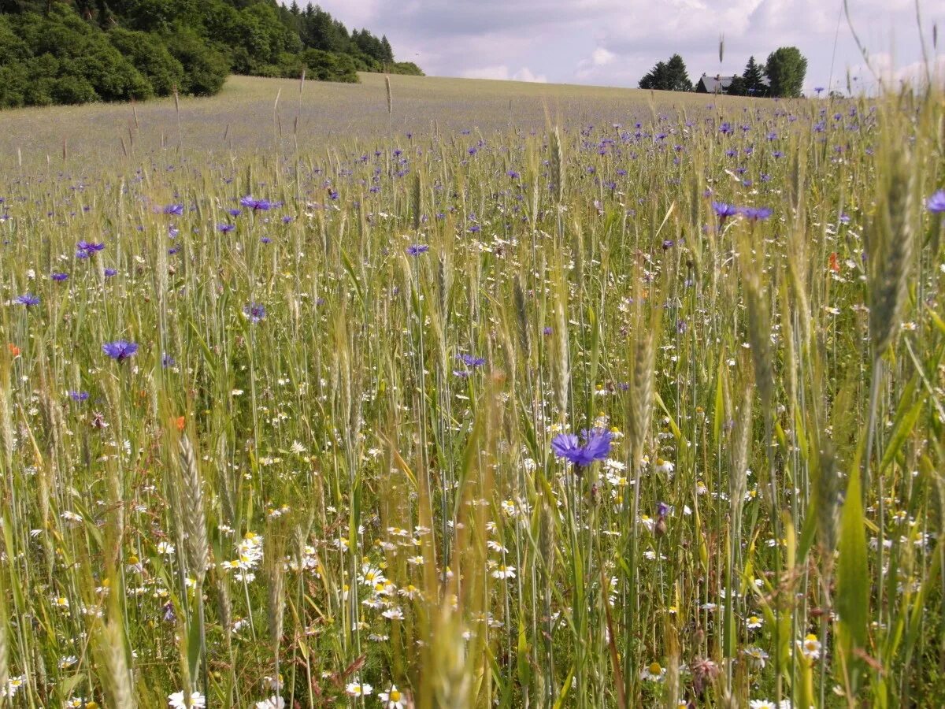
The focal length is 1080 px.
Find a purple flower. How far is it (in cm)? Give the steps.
Pixel: (584, 451)
Edge pixels: (551, 449), (609, 444)
Size in the image = √((609 - 551)² + (449 - 444)²) = 58 px
Actual size ≈ 3.9 cm
Depth = focal length · actual size / size in the image = 1080 · 3.9 / 58 = 72.6 cm
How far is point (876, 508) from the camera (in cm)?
74.4
